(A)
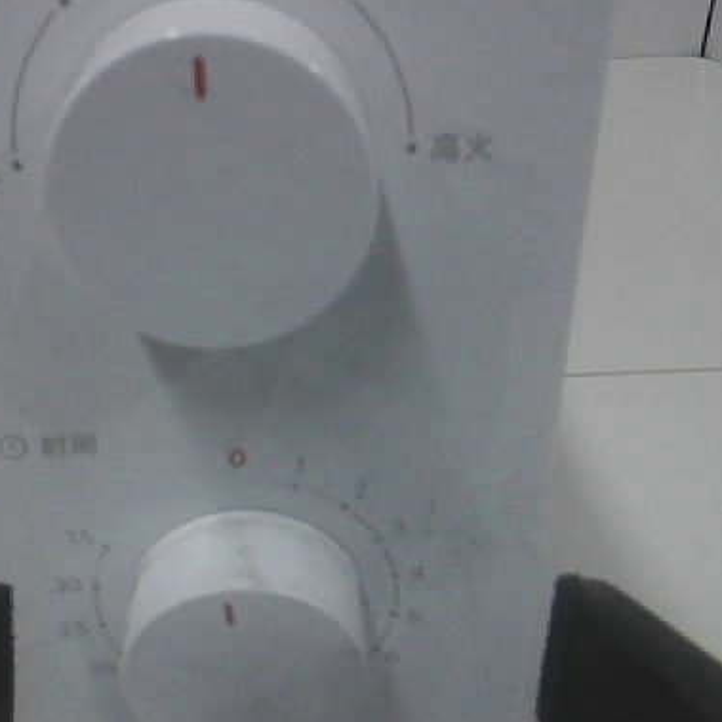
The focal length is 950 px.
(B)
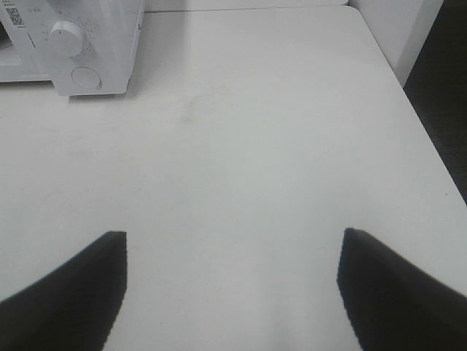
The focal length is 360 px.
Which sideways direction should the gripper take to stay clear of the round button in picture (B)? right
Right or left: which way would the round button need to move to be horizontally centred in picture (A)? right
